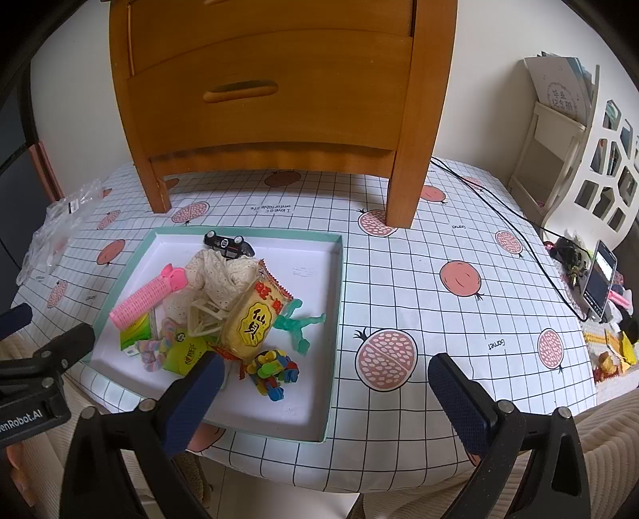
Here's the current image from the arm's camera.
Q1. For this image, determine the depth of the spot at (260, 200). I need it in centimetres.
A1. About 40.6 centimetres.

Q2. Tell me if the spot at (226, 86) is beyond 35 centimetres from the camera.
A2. No.

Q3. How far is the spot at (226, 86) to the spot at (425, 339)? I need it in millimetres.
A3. About 381 millimetres.

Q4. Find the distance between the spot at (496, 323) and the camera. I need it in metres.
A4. About 0.253 metres.

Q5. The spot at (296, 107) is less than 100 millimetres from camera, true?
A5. No.

